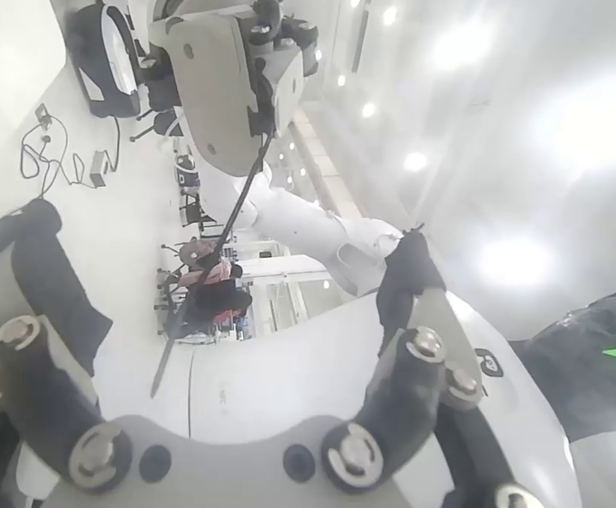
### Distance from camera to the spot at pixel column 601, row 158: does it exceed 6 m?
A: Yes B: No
B

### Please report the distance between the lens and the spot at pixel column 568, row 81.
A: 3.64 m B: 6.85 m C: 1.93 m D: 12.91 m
A

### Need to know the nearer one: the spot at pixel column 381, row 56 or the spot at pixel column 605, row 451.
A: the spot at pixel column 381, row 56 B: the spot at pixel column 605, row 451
B

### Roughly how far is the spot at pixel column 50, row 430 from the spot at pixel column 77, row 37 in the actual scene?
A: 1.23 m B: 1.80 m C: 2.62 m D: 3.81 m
C

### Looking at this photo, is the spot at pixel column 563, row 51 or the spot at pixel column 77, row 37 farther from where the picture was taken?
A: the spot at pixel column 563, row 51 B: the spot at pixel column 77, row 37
A

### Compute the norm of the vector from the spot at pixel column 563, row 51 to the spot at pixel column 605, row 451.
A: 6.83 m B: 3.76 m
B

